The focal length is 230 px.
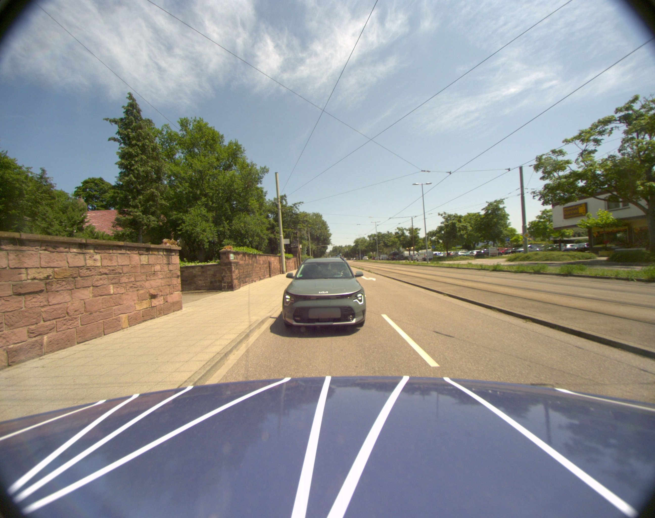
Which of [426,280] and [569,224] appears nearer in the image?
[426,280]

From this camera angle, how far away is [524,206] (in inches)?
1000

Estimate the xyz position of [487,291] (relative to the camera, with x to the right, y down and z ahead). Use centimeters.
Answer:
(642, 121, 931)

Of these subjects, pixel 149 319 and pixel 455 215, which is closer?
pixel 149 319

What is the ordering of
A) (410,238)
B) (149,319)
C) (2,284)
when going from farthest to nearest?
(410,238), (149,319), (2,284)

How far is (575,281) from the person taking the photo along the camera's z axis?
1008cm

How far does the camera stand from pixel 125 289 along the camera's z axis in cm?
525

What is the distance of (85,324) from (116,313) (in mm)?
633

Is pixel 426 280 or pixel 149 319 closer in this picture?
pixel 149 319

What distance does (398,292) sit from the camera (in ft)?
35.5

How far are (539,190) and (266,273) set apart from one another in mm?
24349

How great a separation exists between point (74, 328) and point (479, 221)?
47.8m

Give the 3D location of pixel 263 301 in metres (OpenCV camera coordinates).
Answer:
(-2.60, 1.60, 9.16)

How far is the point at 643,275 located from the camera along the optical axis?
28.2 feet

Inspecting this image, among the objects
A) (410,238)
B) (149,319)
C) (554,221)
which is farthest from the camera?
(410,238)

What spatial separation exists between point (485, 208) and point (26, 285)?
1926 inches

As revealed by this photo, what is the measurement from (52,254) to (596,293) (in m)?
14.2

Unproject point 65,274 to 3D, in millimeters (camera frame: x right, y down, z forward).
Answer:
(-4674, 230, 4076)

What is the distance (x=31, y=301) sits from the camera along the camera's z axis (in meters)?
3.58

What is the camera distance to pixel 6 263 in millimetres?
3338

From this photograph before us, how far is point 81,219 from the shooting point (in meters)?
19.4

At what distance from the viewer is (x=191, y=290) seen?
39.4 ft

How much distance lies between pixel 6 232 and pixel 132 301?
120 feet
